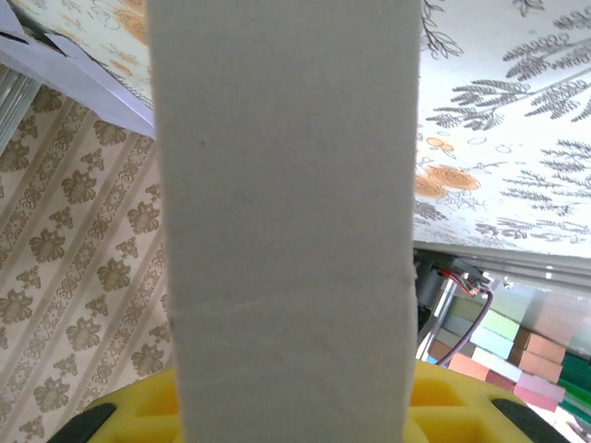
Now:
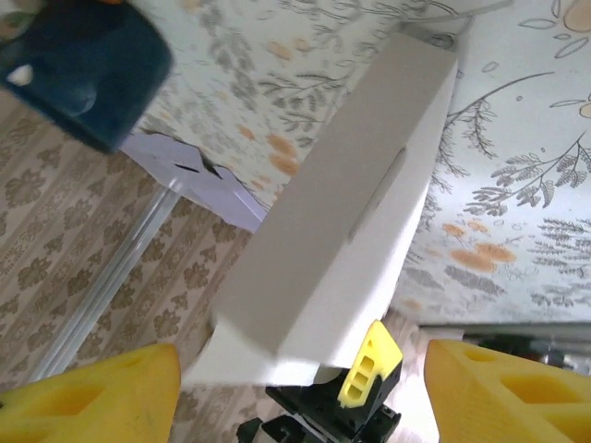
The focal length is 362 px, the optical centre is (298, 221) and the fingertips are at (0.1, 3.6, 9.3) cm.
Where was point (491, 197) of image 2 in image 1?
[485, 98]
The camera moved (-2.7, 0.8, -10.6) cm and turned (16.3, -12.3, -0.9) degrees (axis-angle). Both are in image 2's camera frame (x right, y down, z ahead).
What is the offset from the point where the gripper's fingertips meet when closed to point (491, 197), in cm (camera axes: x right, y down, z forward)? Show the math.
Match in image 1: (485, 98)
Lens distortion: small
Corrected for the turn = (485, 98) rotated by (-16.3, 12.3, 0.9) degrees = (584, 200)
Parallax in x = 584 - 491 = 93 px
Pixels from centre = 584 - 298 = 286 px
Depth = (focal length × move right - pixels from centre × move ahead) / parallax = (362 × (-2.7) - 286 × (-10.6)) / 93 = (-977.4 - (-3031.6)) / 93 = 2054.2 / 93 = 22.1 cm
Right of the camera ≈ 12.0 cm
Down from the camera ≈ -1.5 cm
From the fingertips = (right, down, depth) - fingertips = (12.0, -1.5, 22.1) - (0.1, 3.6, 9.3) = (11.9, -5.1, 12.8) cm
Would closing now pinch that exact spot? no
